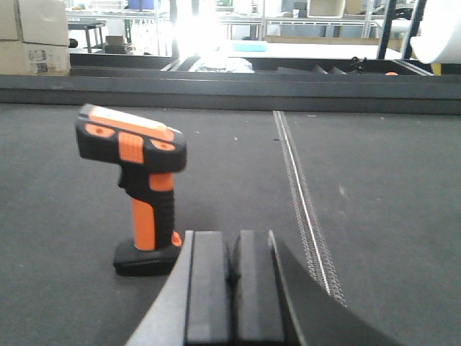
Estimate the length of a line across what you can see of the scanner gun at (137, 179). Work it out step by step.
Real size ≈ 16.3 cm
Opposite edges: (127, 113), (150, 263)
Apparent size = sqrt((150 - 127)^2 + (263 - 113)^2) = 152 px
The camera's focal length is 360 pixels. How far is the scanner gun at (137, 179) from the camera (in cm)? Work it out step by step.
Depth = focal length * real size / apparent size = 360 * 16.3 / 152 = 38.6 cm
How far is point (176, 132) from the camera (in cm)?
36.3
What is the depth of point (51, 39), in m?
1.08
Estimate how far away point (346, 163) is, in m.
0.67
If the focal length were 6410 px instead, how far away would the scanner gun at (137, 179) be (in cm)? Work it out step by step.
Depth = focal length * real size / apparent size = 6410 * 16.3 / 152 = 687.4 cm
